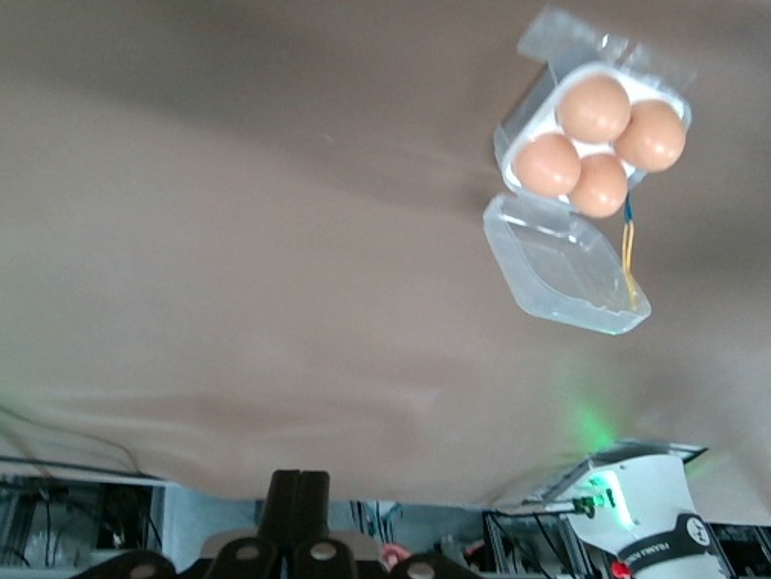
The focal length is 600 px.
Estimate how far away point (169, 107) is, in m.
0.390
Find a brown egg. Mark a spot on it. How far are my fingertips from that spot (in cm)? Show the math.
Where the fingertips would meet: at (299, 505), depth ≈ 16.4 cm
Brown egg: at (595, 106), depth ≈ 36.6 cm
Forward = object depth − fingertip depth = 36.6 − 16.4 = 20.2 cm
Right of the fingertips ≈ 17.1 cm
Down from the fingertips ≈ -17.0 cm
Distance = √(forward² + right² + down²) = √(20.2² + 17.1² + (-17.0)²) = 31.5 cm
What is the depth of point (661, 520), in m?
0.895
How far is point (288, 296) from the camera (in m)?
0.553
